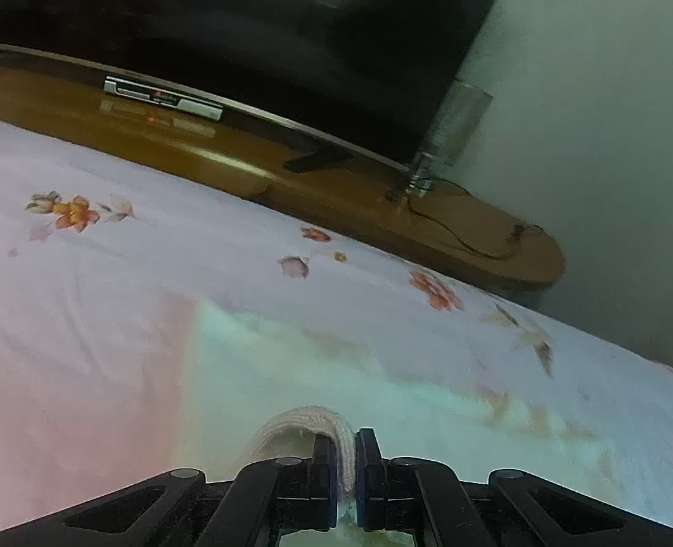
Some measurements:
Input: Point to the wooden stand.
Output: (440, 231)
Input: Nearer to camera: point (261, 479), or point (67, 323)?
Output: point (261, 479)
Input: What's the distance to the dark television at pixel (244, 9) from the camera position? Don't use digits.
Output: eighty-one centimetres
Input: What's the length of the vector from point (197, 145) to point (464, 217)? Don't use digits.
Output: sixty centimetres
